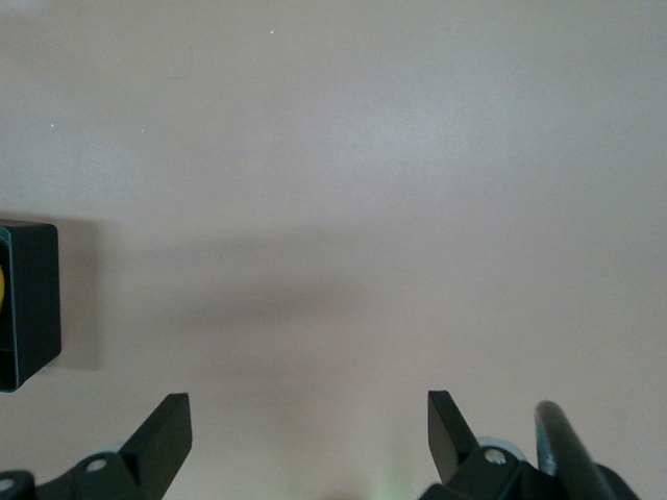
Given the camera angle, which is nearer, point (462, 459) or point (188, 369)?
point (462, 459)

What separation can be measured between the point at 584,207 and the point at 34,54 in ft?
2.792

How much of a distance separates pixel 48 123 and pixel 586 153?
2.656ft

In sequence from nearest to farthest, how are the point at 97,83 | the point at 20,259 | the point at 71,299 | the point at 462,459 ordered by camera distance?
the point at 462,459
the point at 20,259
the point at 97,83
the point at 71,299

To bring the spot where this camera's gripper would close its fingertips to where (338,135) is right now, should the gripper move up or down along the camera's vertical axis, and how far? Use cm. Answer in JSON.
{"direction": "up", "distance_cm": 23.1}

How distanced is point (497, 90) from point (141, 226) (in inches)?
22.71

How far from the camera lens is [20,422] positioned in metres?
0.702

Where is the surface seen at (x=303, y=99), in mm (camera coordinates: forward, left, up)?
(591, 47, 223)

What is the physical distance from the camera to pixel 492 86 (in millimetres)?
577

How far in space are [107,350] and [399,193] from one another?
547 mm

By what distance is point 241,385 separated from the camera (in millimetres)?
674

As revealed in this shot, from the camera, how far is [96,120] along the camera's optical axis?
607 millimetres

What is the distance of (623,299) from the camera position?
2.045ft

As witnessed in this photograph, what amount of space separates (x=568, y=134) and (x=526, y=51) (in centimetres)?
13.4

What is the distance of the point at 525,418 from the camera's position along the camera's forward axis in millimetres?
664

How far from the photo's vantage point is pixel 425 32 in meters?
0.568

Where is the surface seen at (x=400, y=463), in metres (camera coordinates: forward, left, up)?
(0.689, -0.111, -0.364)

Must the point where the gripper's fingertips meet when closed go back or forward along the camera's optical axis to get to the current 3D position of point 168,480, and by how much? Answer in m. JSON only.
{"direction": "back", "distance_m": 0.036}

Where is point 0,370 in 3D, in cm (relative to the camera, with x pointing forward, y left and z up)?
(59.0, 49.5, -17.5)

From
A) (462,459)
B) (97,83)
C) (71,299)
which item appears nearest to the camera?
(462,459)

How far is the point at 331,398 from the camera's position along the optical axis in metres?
0.672

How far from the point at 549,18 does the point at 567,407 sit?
59.8 cm

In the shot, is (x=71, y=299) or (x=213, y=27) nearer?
(x=213, y=27)

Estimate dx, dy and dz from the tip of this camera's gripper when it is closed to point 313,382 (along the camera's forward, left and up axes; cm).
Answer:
(50.4, 2.7, -15.8)

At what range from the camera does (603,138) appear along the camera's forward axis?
0.583 meters

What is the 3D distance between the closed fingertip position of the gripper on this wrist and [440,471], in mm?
56
